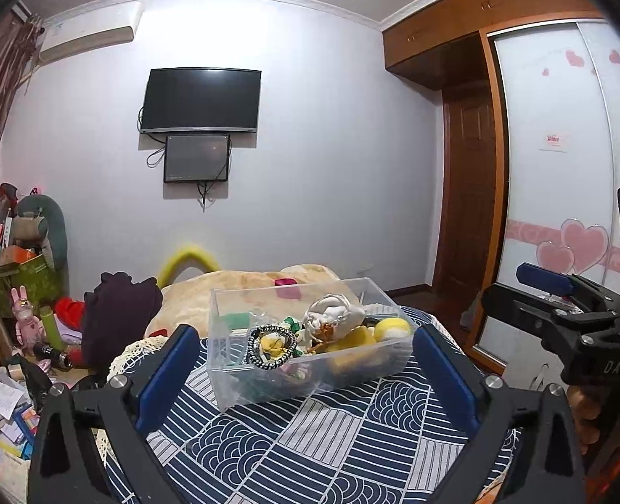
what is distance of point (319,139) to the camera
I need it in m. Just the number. 1.7
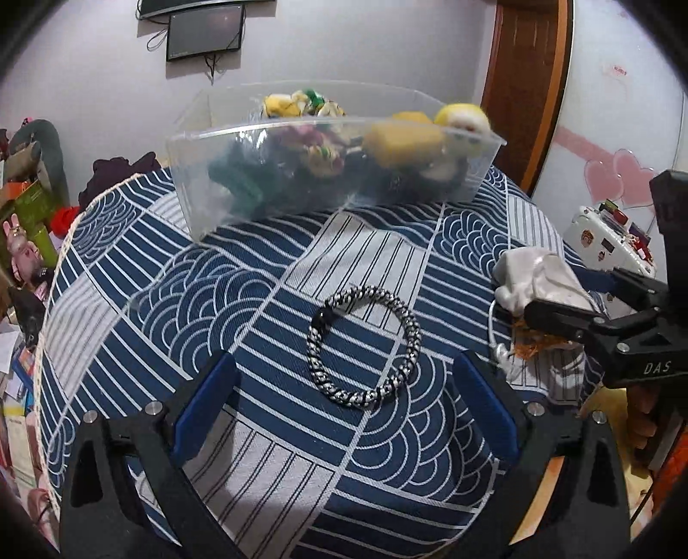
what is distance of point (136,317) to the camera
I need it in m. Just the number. 0.1
